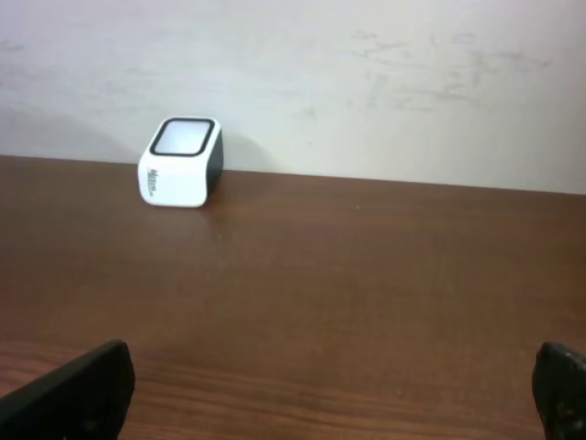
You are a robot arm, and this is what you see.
I need to know which of the surface at (365, 289) and the surface at (392, 246) is farther from the camera.
The surface at (392, 246)
I need to know which of the surface at (463, 392) and the surface at (514, 55) is farther from the camera.
The surface at (514, 55)
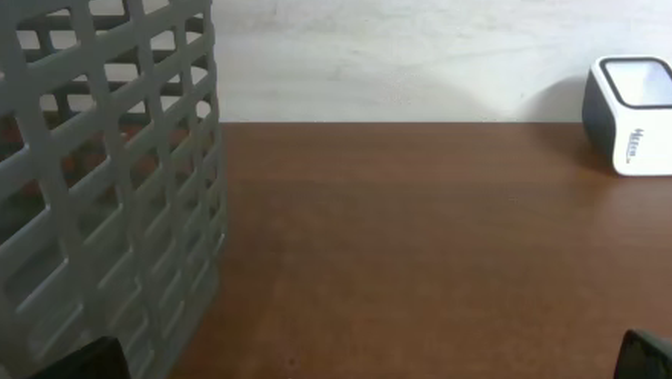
I need to know which of the surface at (600, 330) and the surface at (483, 272) is farther from the camera.
The surface at (483, 272)
I need to know which of the surface at (440, 346) and the surface at (530, 71) is farther from the camera.
The surface at (530, 71)
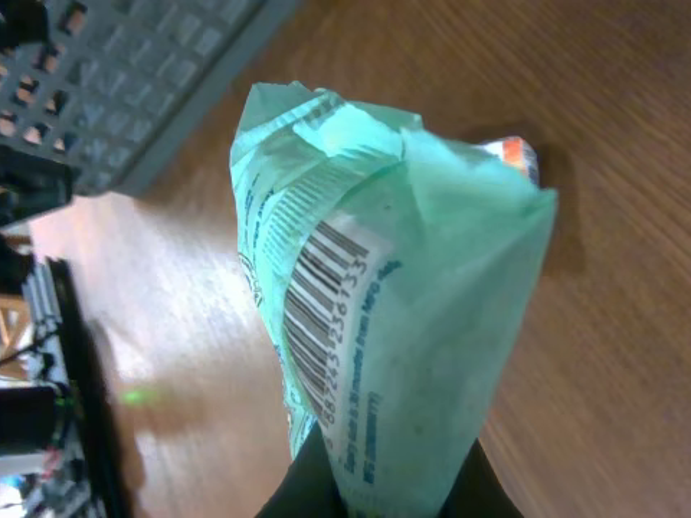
I need to know which of the surface at (434, 451) and the surface at (16, 69) is farther from the camera.
The surface at (16, 69)
I need to know which of the surface at (288, 43) and the surface at (406, 448) is farther from the camera.
The surface at (288, 43)
